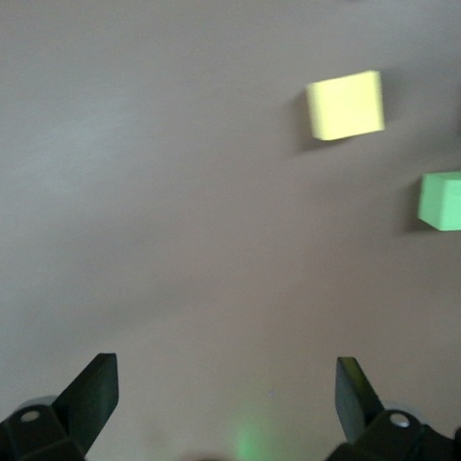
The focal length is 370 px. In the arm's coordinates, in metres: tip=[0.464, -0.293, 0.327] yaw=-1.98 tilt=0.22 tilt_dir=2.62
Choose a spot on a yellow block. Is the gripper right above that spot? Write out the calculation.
Yellow block: at (344, 105)
Where the gripper would land: (248, 203)
Offset right in the picture ≈ 0.104 m
Offset up in the picture ≈ 0.118 m
Picture right, in the arm's axes = (cos(yaw), sin(yaw)) = (cos(-1.98), sin(-1.98)) = (-0.398, -0.917)
Picture up, in the arm's axes = (-sin(yaw), cos(yaw)) = (0.917, -0.398)
Move = offset right · picture right + offset up · picture up = 0.104 · (-0.398, -0.917) + 0.118 · (0.917, -0.398) = (0.067, -0.142) m
Goal = tip + move = (0.464, -0.293) + (0.067, -0.142) = (0.531, -0.435) m
Distance to move = √(0.067² + (-0.142)²) = 0.157 m
Lined up (within 0.02 m)? 0.157 ≥ 0.02, so no
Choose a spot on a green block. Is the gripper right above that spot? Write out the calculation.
Green block: at (459, 200)
Where the gripper would land: (248, 203)
Offset right in the picture ≈ 0.240 m
Offset up in the picture ≈ 0.015 m
Picture right, in the arm's axes = (cos(yaw), sin(yaw)) = (cos(-1.98), sin(-1.98)) = (-0.398, -0.917)
Picture up, in the arm's axes = (-sin(yaw), cos(yaw)) = (0.917, -0.398)
Move = offset right · picture right + offset up · picture up = 0.240 · (-0.398, -0.917) + 0.015 · (0.917, -0.398) = (-0.082, -0.226) m
Goal = tip + move = (0.464, -0.293) + (-0.082, -0.226) = (0.382, -0.519) m
Distance to move = √((-0.082)² + (-0.226)²) = 0.240 m
Lined up (within 0.02 m)? 0.240 ≥ 0.02, so no
